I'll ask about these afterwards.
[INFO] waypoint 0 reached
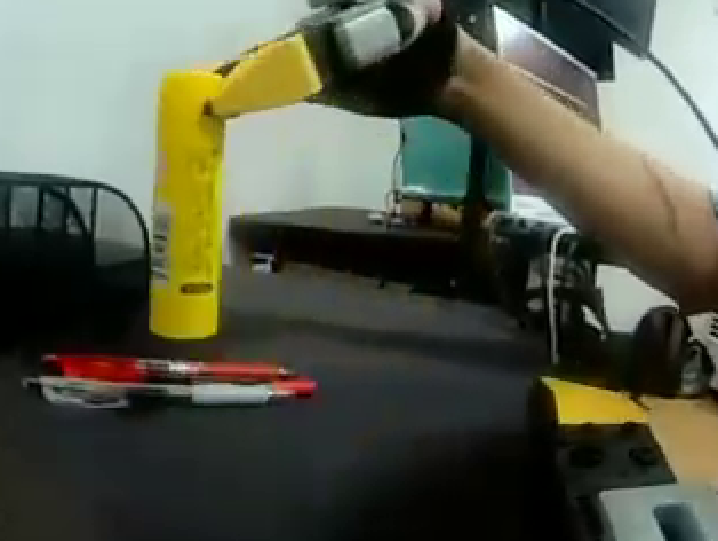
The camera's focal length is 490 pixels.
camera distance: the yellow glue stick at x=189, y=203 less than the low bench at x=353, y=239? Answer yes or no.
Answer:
yes
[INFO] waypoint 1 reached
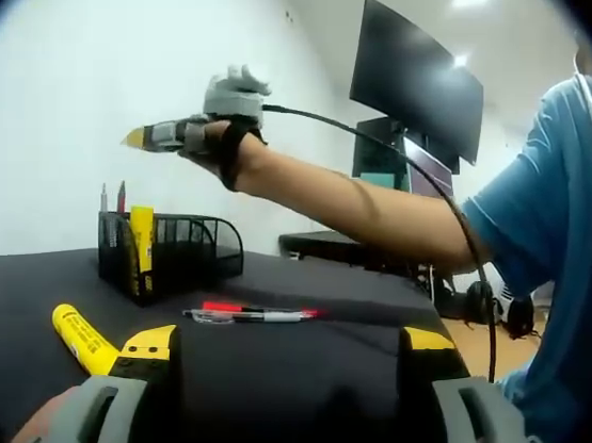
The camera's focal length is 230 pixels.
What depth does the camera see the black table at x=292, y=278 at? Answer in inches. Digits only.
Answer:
16.3
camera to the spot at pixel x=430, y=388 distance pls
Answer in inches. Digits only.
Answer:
2.1
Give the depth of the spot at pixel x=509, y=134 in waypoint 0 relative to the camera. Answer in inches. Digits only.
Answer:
12.2
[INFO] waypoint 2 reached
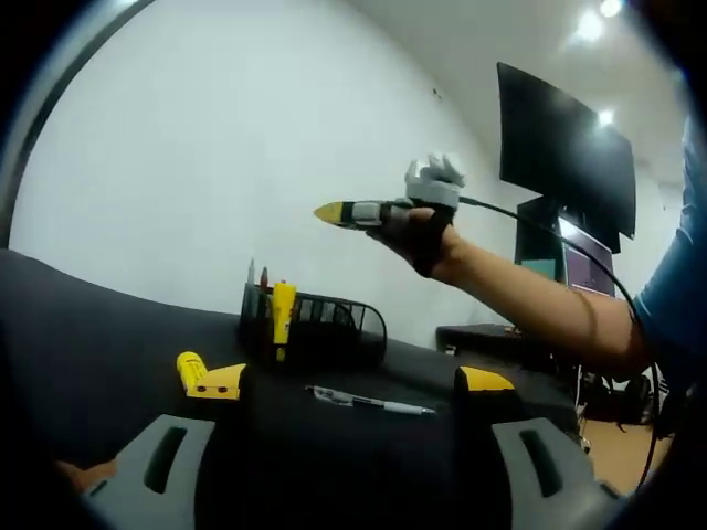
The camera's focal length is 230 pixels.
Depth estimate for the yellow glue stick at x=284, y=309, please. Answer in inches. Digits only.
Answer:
11.3
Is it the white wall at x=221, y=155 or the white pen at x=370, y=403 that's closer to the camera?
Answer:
white pen
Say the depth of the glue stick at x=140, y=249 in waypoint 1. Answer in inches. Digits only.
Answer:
8.6
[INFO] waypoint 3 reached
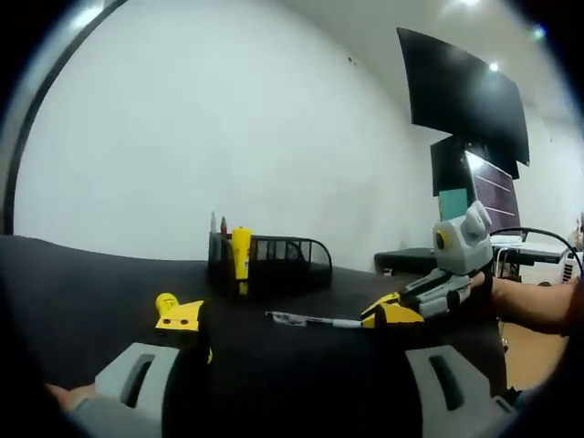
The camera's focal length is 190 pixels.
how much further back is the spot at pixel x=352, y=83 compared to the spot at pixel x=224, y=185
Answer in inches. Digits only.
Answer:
20.0
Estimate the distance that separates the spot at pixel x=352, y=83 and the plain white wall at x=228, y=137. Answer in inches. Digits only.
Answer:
42.4
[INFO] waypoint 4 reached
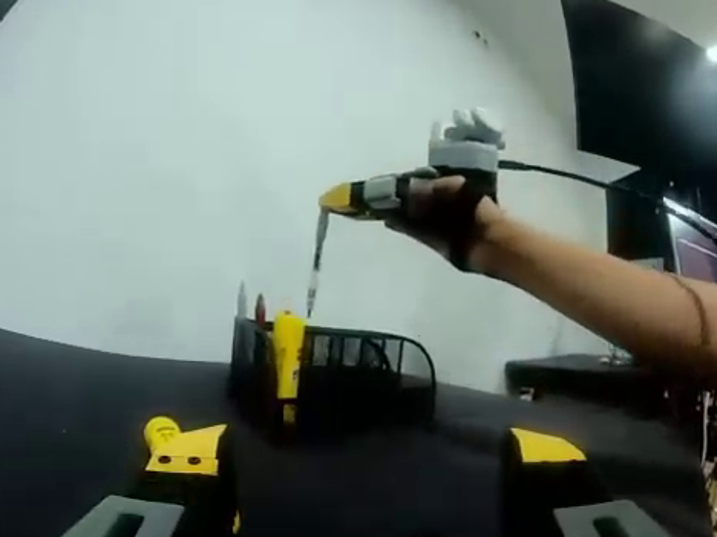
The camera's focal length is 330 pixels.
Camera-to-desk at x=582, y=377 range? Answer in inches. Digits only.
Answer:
35.7
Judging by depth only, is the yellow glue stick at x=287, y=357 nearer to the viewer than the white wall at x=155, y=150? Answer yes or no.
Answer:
yes
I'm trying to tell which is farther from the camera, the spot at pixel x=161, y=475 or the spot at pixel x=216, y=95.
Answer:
spot at pixel x=216, y=95
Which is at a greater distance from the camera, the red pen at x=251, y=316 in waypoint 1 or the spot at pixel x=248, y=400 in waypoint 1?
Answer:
red pen at x=251, y=316 in waypoint 1
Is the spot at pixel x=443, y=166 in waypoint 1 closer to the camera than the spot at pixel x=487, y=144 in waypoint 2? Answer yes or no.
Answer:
yes
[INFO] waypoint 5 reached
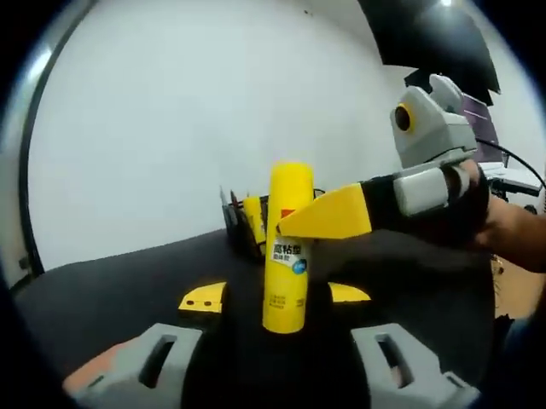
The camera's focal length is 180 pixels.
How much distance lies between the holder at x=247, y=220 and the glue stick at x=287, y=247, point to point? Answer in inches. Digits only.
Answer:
8.4
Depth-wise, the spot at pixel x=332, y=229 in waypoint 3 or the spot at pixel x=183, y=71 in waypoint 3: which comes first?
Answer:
spot at pixel x=183, y=71 in waypoint 3
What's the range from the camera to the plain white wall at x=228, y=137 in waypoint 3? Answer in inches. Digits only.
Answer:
23.8
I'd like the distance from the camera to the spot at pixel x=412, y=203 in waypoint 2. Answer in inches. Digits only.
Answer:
10.4
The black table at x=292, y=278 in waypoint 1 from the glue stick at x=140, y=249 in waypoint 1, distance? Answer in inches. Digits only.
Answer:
10.8
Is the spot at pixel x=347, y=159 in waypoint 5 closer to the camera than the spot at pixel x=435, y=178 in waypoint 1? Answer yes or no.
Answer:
no
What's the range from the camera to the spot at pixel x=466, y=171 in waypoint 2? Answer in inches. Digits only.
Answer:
56.0
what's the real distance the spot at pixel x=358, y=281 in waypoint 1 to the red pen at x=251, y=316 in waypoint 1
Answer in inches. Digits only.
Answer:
10.9
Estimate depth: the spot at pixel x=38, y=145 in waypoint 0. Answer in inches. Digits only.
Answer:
23.1
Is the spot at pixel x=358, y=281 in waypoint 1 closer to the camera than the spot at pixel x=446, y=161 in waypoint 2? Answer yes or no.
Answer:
no
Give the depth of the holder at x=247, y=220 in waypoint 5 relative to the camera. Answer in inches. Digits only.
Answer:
12.1
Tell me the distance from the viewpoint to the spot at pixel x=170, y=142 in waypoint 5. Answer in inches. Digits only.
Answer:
19.5
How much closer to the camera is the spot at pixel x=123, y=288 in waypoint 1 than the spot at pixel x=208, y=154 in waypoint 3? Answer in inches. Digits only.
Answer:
13.2
